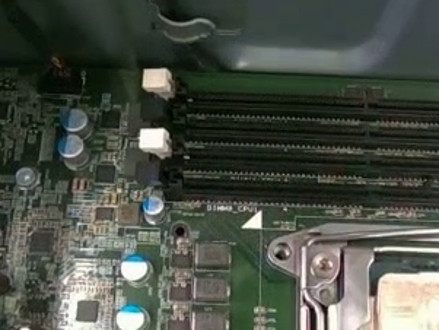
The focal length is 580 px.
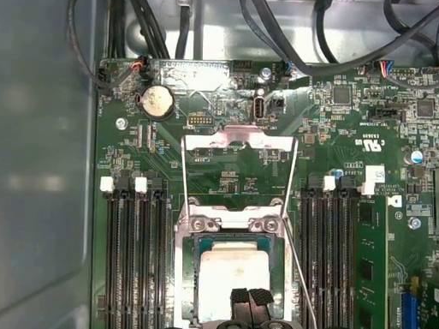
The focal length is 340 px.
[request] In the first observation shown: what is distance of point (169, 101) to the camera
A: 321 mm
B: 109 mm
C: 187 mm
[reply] C: 187 mm
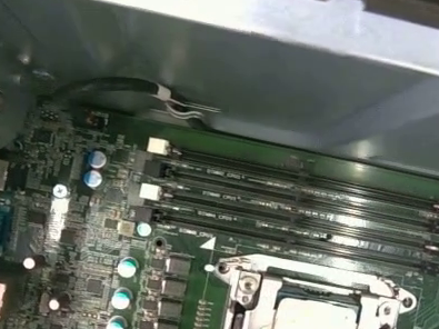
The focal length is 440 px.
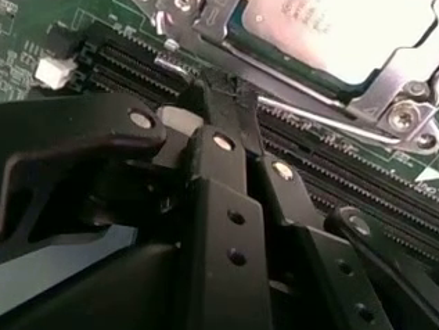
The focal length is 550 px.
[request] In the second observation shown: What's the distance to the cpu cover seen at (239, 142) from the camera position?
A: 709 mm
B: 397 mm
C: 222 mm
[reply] C: 222 mm
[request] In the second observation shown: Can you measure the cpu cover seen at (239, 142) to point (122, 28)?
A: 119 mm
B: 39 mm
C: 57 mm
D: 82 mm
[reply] A: 119 mm
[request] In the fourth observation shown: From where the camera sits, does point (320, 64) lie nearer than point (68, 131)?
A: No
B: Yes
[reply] A: No
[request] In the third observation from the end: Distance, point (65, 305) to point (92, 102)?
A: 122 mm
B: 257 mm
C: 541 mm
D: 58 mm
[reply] A: 122 mm
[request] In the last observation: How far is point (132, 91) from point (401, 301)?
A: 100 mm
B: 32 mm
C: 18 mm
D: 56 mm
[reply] A: 100 mm
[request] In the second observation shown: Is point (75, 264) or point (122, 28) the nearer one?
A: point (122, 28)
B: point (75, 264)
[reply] B: point (75, 264)
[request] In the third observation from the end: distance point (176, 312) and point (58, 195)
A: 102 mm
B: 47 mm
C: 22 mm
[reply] A: 102 mm
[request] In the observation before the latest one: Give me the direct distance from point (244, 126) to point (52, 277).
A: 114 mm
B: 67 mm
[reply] A: 114 mm
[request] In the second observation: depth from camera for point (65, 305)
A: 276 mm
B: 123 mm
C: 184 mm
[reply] C: 184 mm
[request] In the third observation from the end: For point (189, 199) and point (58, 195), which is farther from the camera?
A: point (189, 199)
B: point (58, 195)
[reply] A: point (189, 199)
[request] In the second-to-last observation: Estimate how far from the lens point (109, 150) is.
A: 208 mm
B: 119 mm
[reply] A: 208 mm
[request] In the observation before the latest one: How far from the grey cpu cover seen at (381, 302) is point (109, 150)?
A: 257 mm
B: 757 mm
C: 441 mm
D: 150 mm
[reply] D: 150 mm
